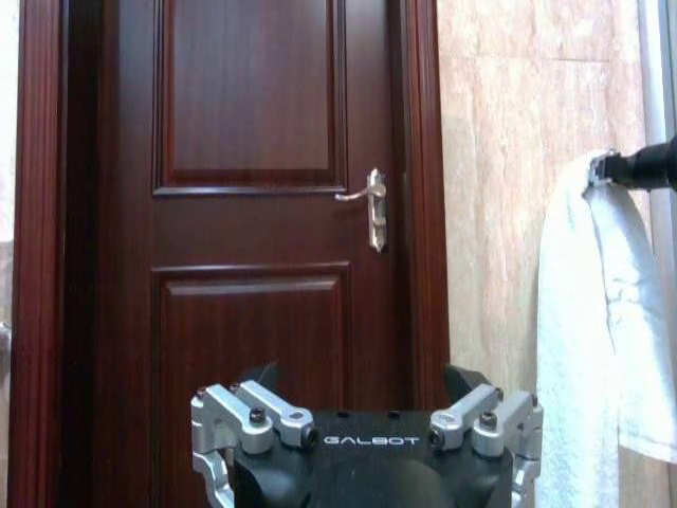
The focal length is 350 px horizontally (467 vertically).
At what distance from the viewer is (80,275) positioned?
0.691 metres

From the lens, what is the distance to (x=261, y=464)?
0.125 metres

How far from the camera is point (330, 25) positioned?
2.774 feet

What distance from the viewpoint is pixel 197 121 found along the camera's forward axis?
795mm

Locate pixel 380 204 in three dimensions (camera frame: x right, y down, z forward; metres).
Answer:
(0.083, -0.094, 0.817)

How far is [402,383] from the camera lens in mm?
770

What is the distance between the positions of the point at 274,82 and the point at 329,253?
33.6 centimetres

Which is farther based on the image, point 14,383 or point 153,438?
point 153,438

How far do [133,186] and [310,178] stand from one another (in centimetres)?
39.7

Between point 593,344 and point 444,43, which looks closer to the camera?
point 593,344

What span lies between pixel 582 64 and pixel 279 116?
71.2 cm

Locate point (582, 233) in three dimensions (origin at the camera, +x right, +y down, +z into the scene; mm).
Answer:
(405, -31, 586)

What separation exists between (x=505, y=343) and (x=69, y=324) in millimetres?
877

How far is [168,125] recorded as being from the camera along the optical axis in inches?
30.96

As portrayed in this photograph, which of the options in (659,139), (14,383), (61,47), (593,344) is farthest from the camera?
(659,139)

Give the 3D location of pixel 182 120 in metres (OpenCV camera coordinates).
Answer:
(-0.377, -0.238, 0.791)

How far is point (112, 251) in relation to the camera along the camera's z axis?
0.752 metres

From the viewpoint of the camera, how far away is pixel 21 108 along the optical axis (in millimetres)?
646

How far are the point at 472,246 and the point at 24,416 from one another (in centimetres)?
88.3

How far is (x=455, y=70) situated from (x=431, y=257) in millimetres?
326

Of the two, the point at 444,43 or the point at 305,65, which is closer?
the point at 444,43

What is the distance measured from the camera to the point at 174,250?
30.27 inches

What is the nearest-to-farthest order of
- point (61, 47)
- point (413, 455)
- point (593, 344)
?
1. point (413, 455)
2. point (593, 344)
3. point (61, 47)
